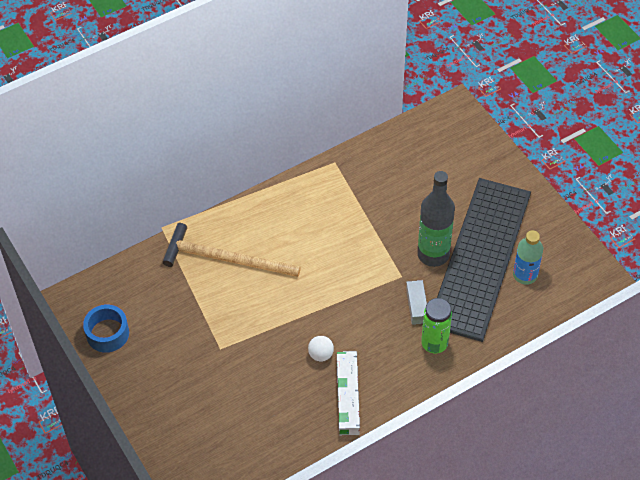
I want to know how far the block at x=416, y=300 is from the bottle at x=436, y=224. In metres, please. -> Straight line: 0.18 metres.
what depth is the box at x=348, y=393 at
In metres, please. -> 3.12 metres or so.
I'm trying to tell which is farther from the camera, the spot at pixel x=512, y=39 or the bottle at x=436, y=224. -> It would be the spot at pixel x=512, y=39.
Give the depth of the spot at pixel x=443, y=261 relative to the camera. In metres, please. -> The camera is 3.33 metres from the spot at pixel x=443, y=261.
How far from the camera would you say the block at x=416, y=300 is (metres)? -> I'd say 3.25 metres.
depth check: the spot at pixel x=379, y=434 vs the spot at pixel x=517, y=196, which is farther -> The spot at pixel x=517, y=196 is the more distant one.
